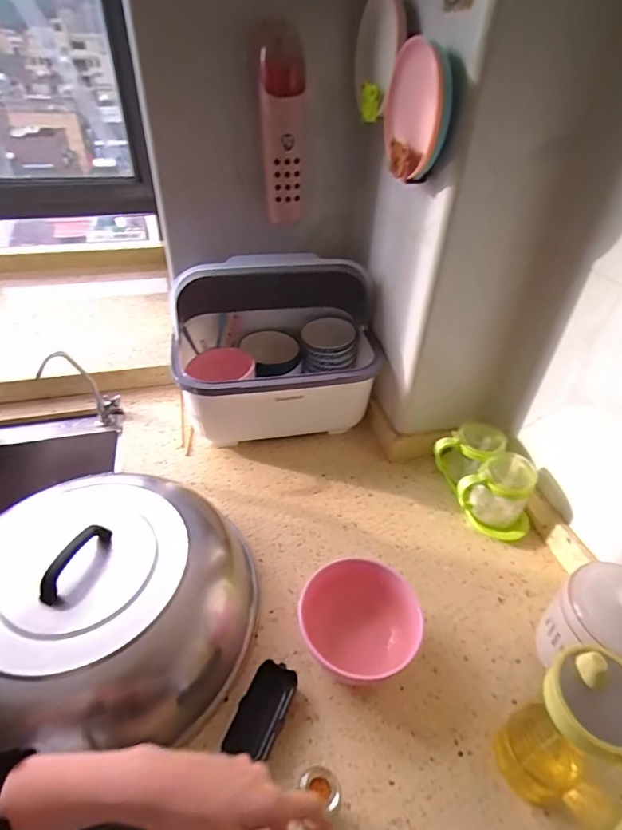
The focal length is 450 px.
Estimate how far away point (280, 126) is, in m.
0.75
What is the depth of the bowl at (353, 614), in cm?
58.5
